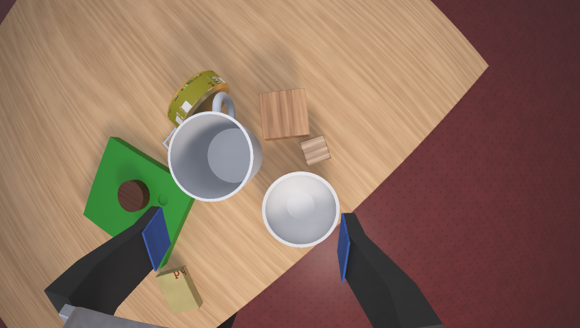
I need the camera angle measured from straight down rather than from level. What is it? ~3°
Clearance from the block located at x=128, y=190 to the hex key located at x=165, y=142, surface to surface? ~0.02 metres
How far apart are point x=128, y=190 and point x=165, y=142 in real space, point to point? ~0.09 metres
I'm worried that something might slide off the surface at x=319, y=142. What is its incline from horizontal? ~0°
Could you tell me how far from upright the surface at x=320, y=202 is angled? ~54°
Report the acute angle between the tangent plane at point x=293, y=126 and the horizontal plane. ~0°
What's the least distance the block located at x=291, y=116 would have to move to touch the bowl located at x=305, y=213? ~0.04 metres
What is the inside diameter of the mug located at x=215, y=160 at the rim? ~0.09 metres
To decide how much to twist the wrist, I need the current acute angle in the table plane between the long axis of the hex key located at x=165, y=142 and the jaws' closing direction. ~49°
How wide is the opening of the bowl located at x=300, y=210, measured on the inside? ~0.09 metres
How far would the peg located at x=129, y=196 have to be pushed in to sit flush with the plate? ~0.02 metres
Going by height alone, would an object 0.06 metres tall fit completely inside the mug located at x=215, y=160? yes
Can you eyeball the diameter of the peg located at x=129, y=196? ~0.04 metres
